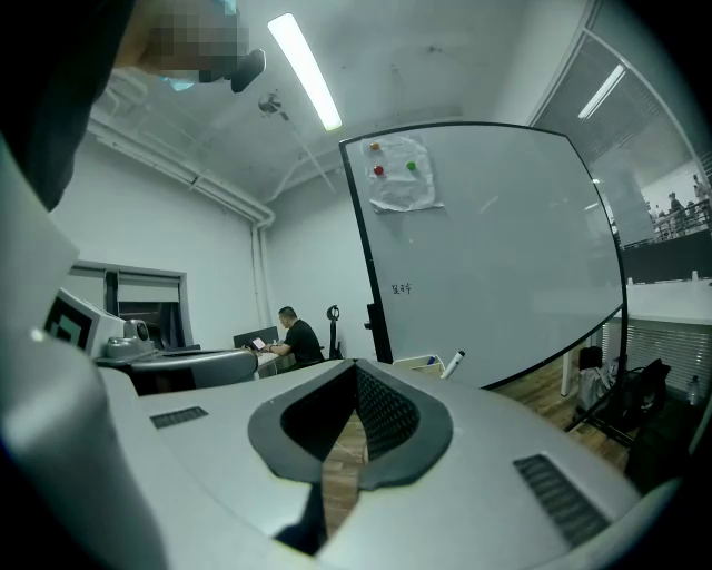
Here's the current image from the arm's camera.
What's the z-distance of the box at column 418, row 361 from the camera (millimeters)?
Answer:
403
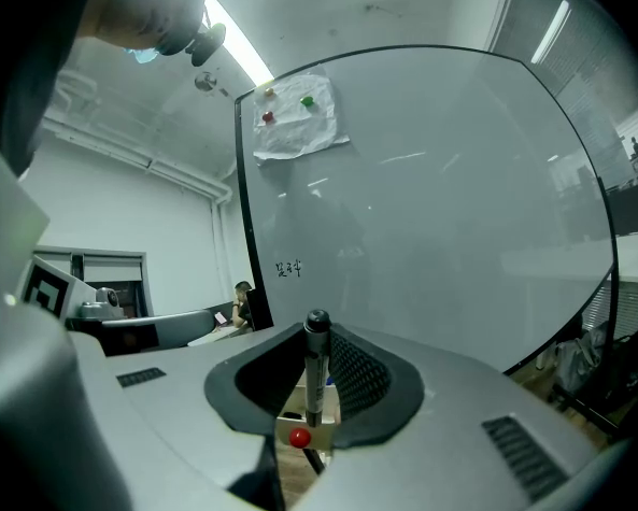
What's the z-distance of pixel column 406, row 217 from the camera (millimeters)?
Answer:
248
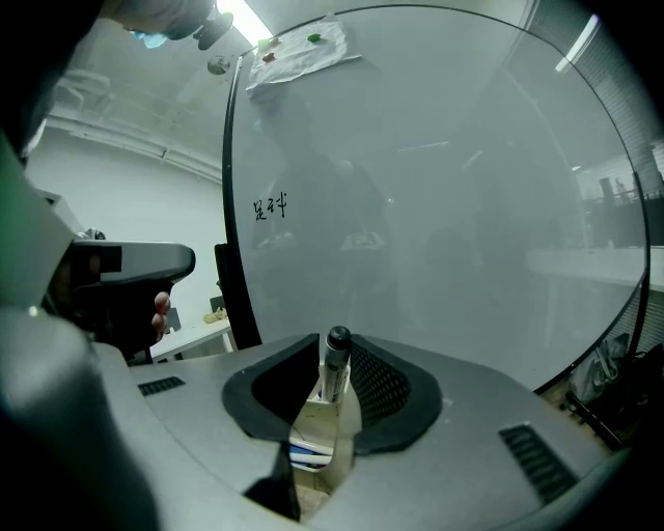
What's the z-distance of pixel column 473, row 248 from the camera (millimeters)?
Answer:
121
